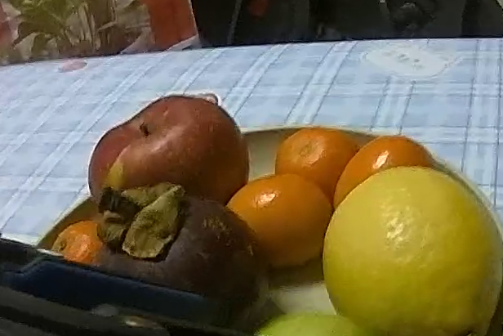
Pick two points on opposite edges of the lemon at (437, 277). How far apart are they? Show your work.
Real span ≈ 5.6 cm
Endpoints: (341, 202), (491, 320)
Span in pixels = √((491 - 341)² + (320 - 202)²) = 191 px
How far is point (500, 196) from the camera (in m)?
0.254
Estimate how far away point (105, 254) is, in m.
0.181
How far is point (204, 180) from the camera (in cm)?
22.1
